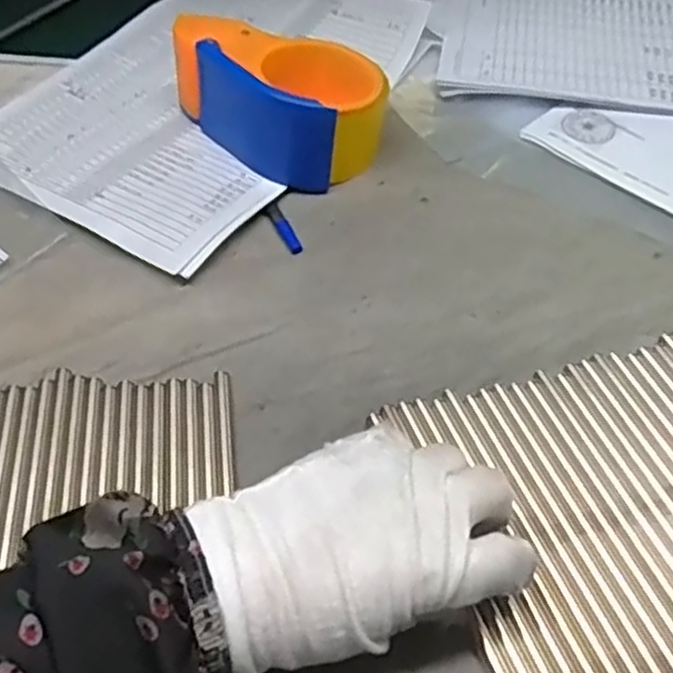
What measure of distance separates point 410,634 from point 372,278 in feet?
0.644

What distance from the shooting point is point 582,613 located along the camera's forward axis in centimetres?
29.1

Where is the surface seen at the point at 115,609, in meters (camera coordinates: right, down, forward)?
(-0.065, 0.081, 0.217)

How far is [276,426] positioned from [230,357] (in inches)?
2.06

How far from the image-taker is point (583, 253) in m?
0.417

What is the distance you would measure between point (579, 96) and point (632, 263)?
159 millimetres

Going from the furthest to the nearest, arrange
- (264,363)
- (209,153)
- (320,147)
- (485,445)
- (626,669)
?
(209,153), (320,147), (264,363), (485,445), (626,669)

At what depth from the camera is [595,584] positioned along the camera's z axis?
298mm

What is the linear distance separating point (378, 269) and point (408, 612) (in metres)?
0.216

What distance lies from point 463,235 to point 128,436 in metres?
0.220

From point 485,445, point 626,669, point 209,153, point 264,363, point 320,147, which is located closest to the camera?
point 626,669

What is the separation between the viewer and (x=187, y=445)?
34.8cm

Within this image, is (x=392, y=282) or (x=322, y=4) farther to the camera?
(x=322, y=4)

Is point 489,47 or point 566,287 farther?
point 489,47

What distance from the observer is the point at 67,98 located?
0.528 meters

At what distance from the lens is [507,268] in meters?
0.412

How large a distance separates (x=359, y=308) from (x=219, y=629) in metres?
0.208

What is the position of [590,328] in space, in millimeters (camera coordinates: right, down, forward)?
(134, -4, 383)

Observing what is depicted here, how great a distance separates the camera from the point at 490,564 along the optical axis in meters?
0.256

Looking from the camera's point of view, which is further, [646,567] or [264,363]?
[264,363]

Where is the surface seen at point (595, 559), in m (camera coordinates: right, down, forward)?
(0.110, 0.095, 0.306)

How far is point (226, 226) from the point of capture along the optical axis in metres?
0.435

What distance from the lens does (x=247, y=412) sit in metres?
0.361
